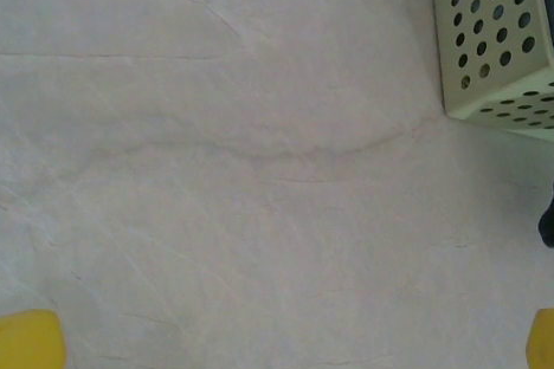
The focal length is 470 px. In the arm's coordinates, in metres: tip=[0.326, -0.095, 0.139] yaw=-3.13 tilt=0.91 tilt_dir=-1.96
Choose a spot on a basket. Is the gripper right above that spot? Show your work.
Basket: at (488, 4)
Where the gripper would land: (163, 333)
Error right in the picture ~ 0.158 m
Error up in the picture ~ 0.179 m
Picture right, in the arm's axes = (cos(yaw), sin(yaw)) = (cos(-3.13), sin(-3.13)) = (-1.000, -0.012)
Picture up, in the arm's axes = (-sin(yaw), cos(yaw)) = (0.012, -1.000)
Move = error right * picture right + error up * picture up = 0.158 * (-1.000, -0.012) + 0.179 * (0.012, -1.000) = (-0.156, -0.181) m
Target = tip + move = (0.326, -0.095) + (-0.156, -0.181) = (0.170, -0.276) m
Length of the move = sqrt((-0.156)**2 + (-0.181)**2) = 0.239 m
Lined up (within 0.02 m)? 0.239 >= 0.02, so no
